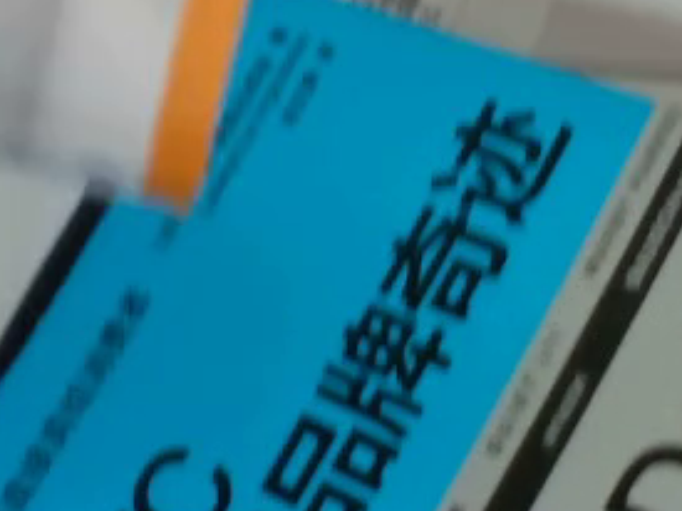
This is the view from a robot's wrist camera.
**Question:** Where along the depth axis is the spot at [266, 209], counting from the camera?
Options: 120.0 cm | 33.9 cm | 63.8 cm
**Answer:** 33.9 cm

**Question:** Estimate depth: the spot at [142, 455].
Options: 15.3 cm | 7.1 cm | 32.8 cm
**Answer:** 32.8 cm

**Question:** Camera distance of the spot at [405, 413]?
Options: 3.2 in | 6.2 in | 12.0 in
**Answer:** 12.0 in

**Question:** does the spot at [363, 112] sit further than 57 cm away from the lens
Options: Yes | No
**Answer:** No

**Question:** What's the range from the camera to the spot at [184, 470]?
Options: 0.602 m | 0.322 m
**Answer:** 0.322 m

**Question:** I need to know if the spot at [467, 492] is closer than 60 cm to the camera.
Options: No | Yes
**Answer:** Yes

